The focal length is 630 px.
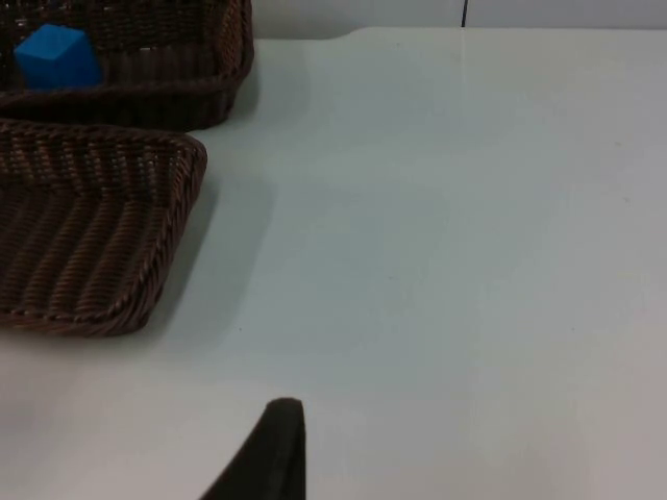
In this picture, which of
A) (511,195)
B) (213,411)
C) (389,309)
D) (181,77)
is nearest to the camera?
(213,411)

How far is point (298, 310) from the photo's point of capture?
47.9cm

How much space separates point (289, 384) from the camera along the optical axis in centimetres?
43.8

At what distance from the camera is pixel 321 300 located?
484mm

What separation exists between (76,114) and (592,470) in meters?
0.497

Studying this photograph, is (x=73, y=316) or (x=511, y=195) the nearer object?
(x=73, y=316)

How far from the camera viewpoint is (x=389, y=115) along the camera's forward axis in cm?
62.8

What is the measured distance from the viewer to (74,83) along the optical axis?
2.024 feet

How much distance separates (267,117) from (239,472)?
577 mm

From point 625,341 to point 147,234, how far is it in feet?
1.217

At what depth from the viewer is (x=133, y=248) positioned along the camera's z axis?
1.667 ft

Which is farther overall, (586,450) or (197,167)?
(197,167)

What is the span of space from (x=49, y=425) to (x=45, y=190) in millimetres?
223

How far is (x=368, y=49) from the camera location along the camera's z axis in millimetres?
705

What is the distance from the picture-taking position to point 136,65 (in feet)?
2.203

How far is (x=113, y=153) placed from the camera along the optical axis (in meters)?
0.527

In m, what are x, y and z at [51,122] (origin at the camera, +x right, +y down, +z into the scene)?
(-0.250, -0.130, 0.573)

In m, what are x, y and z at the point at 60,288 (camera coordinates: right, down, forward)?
(-0.205, 0.015, 0.484)

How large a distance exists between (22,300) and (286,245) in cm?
20.3

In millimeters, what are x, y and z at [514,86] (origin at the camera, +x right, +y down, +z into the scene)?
(185, -184, 650)

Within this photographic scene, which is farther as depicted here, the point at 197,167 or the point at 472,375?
the point at 197,167

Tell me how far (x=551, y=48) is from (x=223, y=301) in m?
0.463

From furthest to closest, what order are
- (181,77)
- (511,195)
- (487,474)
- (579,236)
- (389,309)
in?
(181,77) → (511,195) → (579,236) → (389,309) → (487,474)
